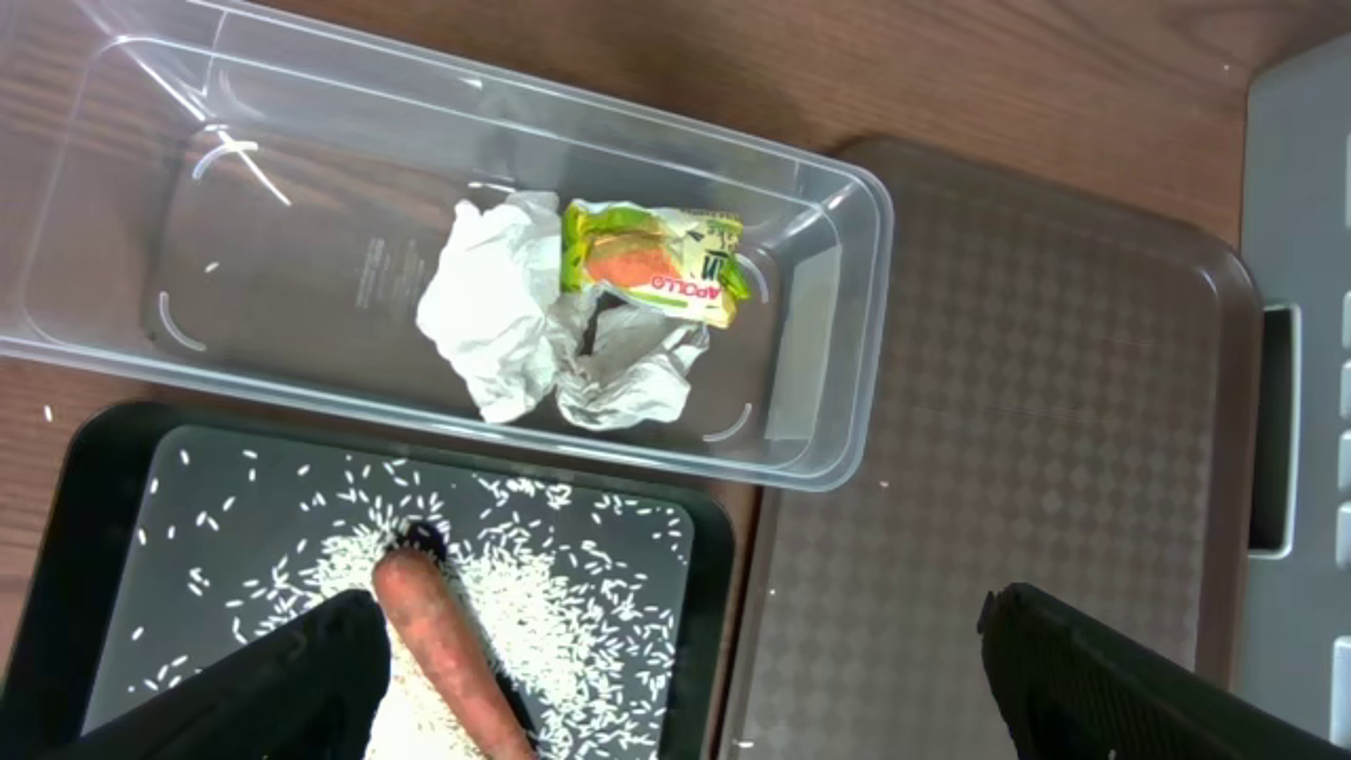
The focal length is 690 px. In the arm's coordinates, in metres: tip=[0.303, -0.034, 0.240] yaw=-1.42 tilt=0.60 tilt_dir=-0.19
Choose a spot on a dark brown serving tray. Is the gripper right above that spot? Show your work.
Dark brown serving tray: at (1052, 476)
Going straight down, the gripper lands at: (562, 503)
Error right in the picture ≈ 0.277 m
Error up in the picture ≈ 0.014 m
Picture right, in the arm's axes = (cos(yaw), sin(yaw)) = (cos(-1.42), sin(-1.42)) = (0.150, -0.989)
Picture up, in the arm's axes = (-sin(yaw), cos(yaw)) = (0.989, 0.150)
Move = error right × picture right + error up × picture up = 0.277 × (0.150, -0.989) + 0.014 × (0.989, 0.150) = (0.055, -0.272) m
Target = tip + move = (0.303, -0.034) + (0.055, -0.272) = (0.358, -0.306) m
Length of the move = √(0.055² + (-0.272)²) = 0.278 m
Lined up (within 0.02 m)? 0.278 ≥ 0.02, so no
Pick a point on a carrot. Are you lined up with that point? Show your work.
Carrot: at (419, 604)
Going straight down, the gripper lands at: (562, 503)
Error right in the picture ≈ -0.061 m
Error up in the picture ≈ -0.040 m
Picture right, in the arm's axes = (cos(yaw), sin(yaw)) = (cos(-1.42), sin(-1.42)) = (0.150, -0.989)
Picture up, in the arm's axes = (-sin(yaw), cos(yaw)) = (0.989, 0.150)
Move = error right × picture right + error up × picture up = -0.061 × (0.150, -0.989) + (-0.040) × (0.989, 0.150) = (-0.049, 0.054) m
Target = tip + move = (0.303, -0.034) + (-0.049, 0.054) = (0.254, 0.020) m
Length of the move = √((-0.049)² + 0.054²) = 0.073 m
Lined up (within 0.02 m)? 0.073 ≥ 0.02, so no
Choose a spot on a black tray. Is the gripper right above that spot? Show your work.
Black tray: at (58, 666)
Going straight down, the gripper lands at: (562, 503)
Error right in the picture ≈ -0.203 m
Error up in the picture ≈ -0.064 m
Picture right, in the arm's axes = (cos(yaw), sin(yaw)) = (cos(-1.42), sin(-1.42)) = (0.150, -0.989)
Picture up, in the arm's axes = (-sin(yaw), cos(yaw)) = (0.989, 0.150)
Move = error right × picture right + error up × picture up = -0.203 × (0.150, -0.989) + (-0.064) × (0.989, 0.150) = (-0.094, 0.191) m
Target = tip + move = (0.303, -0.034) + (-0.094, 0.191) = (0.209, 0.157) m
Length of the move = √((-0.094)² + 0.191²) = 0.213 m
Lined up (within 0.02 m)? 0.213 ≥ 0.02, so no
